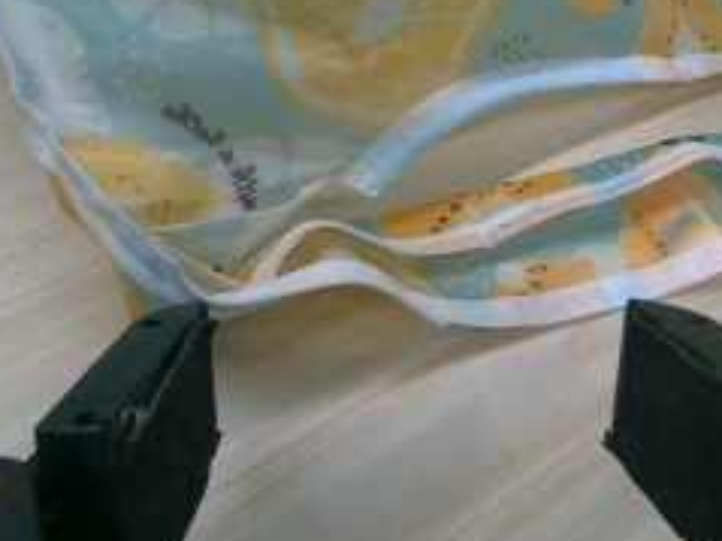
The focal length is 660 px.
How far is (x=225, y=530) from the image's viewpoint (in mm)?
116

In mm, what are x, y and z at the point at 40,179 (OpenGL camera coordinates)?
(-74, 21, -153)

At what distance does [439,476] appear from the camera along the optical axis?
4.82 inches

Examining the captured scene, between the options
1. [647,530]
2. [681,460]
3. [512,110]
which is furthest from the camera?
[512,110]

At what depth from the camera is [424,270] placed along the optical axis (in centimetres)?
14.1

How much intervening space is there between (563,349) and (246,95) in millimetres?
86

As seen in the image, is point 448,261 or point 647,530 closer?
point 647,530

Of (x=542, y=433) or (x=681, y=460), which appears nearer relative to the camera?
(x=681, y=460)

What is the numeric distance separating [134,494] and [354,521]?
5.9 centimetres

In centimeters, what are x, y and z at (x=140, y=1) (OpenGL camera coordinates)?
(-4.4, 5.4, -13.4)

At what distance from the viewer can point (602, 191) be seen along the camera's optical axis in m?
0.151

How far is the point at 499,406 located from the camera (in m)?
0.130

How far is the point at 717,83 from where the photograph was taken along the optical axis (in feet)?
0.583

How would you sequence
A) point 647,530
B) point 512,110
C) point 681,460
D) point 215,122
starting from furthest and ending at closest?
point 512,110
point 215,122
point 647,530
point 681,460

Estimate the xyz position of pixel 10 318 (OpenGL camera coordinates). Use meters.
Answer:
(-0.072, -0.010, -0.135)

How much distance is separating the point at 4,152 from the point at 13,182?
0.010 m

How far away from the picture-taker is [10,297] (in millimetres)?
137

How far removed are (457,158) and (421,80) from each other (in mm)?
20

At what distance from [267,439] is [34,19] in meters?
0.094

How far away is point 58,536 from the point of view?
65mm

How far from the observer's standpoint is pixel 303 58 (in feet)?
0.463

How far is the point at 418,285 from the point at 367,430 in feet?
0.106
